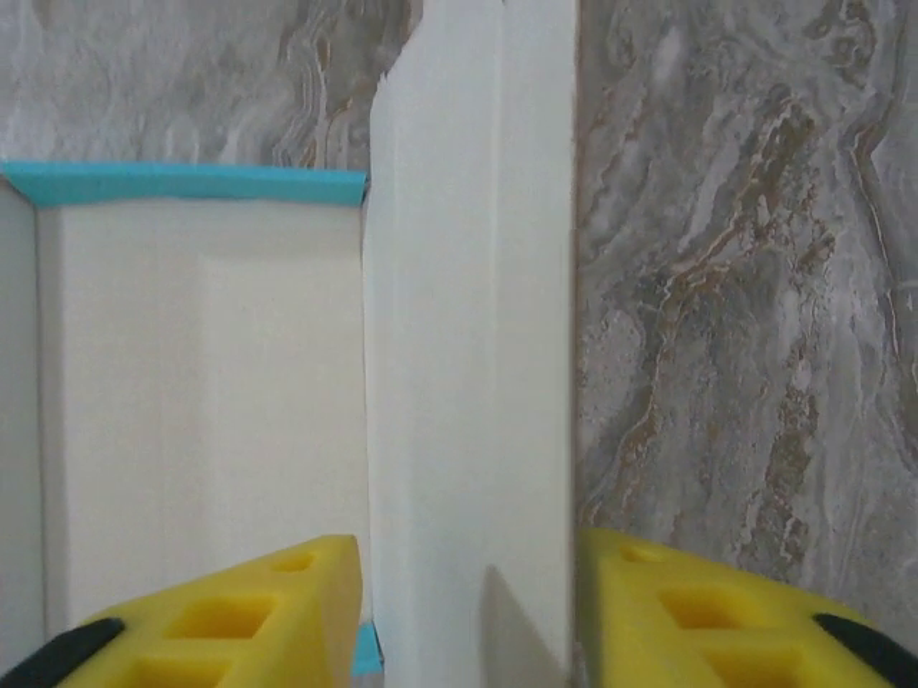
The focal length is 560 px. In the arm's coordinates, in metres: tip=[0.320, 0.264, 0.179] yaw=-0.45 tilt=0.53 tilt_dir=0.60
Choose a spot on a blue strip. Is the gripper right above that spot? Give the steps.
Blue strip: pixel (49, 185)
Where the gripper would land: (366, 437)
Gap right in the image ≈ -0.116 m
Gap up in the image ≈ 0.100 m
Image right, in the arm's axes = (cos(yaw), sin(yaw)) = (cos(-0.45), sin(-0.45)) = (0.900, -0.435)
Image up, in the arm's axes = (-sin(yaw), cos(yaw)) = (0.435, 0.900)
Move = gap right × image right + gap up × image up = -0.116 × (0.900, -0.435) + 0.100 × (0.435, 0.900) = (-0.061, 0.140) m
Goal = tip + move = (0.320, 0.264) + (-0.061, 0.140) = (0.259, 0.404) m
Length of the move = √((-0.061)² + 0.140²) = 0.153 m
Lined up (within 0.02 m)? 0.153 ≥ 0.02, so no
